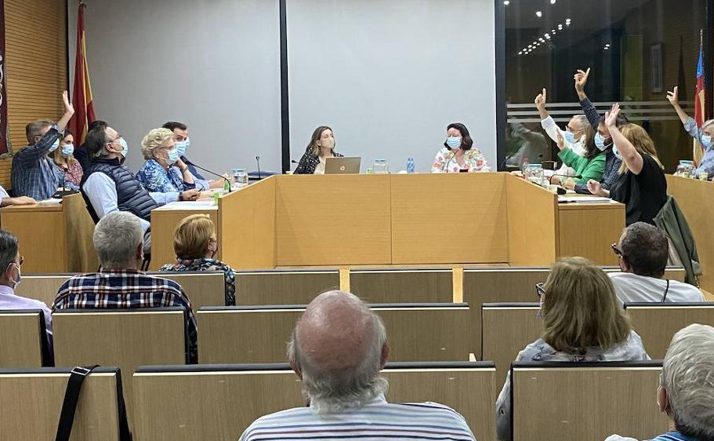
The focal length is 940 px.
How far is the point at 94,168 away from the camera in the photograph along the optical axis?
671cm

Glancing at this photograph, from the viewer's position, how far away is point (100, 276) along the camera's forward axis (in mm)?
3558

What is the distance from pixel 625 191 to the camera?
5.98 meters

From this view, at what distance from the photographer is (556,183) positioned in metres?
7.62

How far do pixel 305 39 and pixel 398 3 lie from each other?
1.17 meters

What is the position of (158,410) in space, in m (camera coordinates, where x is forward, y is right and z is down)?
(2.36, -0.49, 0.47)

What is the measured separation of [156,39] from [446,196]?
4.40 metres

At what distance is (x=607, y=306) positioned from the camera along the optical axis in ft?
8.88

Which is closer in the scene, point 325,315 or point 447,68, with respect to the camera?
point 325,315

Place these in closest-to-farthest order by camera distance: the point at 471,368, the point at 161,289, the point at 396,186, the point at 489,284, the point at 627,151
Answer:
the point at 471,368 < the point at 161,289 < the point at 489,284 < the point at 627,151 < the point at 396,186

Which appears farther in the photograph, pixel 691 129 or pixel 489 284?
pixel 691 129

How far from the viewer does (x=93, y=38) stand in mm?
10911

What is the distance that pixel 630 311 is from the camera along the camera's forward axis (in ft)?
10.7

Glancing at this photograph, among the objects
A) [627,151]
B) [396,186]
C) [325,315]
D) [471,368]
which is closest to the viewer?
[325,315]

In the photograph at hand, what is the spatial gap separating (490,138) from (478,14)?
4.78ft

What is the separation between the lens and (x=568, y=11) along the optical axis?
11.2 metres

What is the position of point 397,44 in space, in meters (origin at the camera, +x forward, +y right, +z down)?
(11.02, 0.48, -2.07)

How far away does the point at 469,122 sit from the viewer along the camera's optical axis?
11.1 meters

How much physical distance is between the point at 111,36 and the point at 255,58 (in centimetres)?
165

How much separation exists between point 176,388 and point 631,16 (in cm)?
989

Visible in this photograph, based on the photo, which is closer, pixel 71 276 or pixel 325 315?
pixel 325 315

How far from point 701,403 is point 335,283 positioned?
2.38 m

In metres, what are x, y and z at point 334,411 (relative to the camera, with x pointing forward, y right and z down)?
(1.87, -0.04, 0.38)
